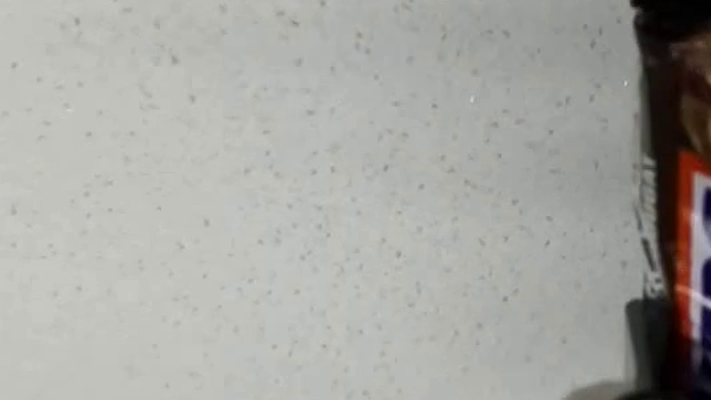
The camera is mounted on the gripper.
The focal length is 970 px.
For this image, is pixel 212,86 less than 8.8 inches away from the camera? -> No
What's the depth of pixel 624,296 in this frame? -> 16.1 inches
farther from camera: pixel 428,8 than pixel 214,366? -> No
between pixel 538,142 and pixel 132,179 which is further from camera -> Pixel 132,179
